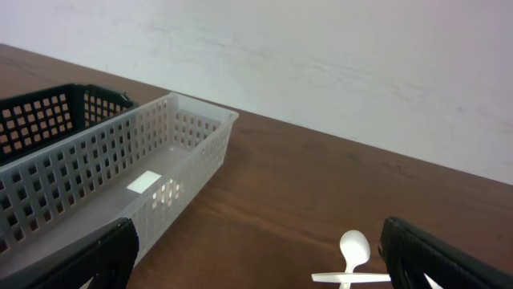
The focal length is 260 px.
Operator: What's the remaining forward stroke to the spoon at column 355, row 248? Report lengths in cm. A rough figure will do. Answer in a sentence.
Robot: In the gripper's forward direction, the gap from the tips to the spoon at column 355, row 248 measures 17 centimeters.
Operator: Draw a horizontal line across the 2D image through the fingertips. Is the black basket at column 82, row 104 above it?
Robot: Yes.
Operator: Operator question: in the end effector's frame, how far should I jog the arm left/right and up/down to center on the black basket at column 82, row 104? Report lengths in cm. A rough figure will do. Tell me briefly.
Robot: Move 26 centimeters to the left and 4 centimeters down.
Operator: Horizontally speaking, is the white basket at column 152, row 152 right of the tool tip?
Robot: no
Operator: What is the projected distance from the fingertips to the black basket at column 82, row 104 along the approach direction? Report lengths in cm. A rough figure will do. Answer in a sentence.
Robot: The black basket at column 82, row 104 lies ahead of the gripper tips, along the gripper axis, by 31 centimeters.
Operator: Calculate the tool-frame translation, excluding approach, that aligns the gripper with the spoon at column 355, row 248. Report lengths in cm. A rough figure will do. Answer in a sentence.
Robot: It's 13 centimeters to the right and 18 centimeters down in the gripper's frame.
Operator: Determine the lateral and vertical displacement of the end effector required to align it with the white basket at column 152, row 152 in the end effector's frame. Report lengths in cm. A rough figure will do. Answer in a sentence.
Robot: The gripper should go 16 centimeters to the left and 11 centimeters down.
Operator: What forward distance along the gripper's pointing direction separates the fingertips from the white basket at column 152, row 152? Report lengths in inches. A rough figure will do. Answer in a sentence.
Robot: The forward offset of the white basket at column 152, row 152 from the gripper's fingertips along the gripper's axis is 12 inches.
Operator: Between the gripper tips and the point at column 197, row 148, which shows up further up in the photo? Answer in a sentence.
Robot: The point at column 197, row 148 is further up in the photo.
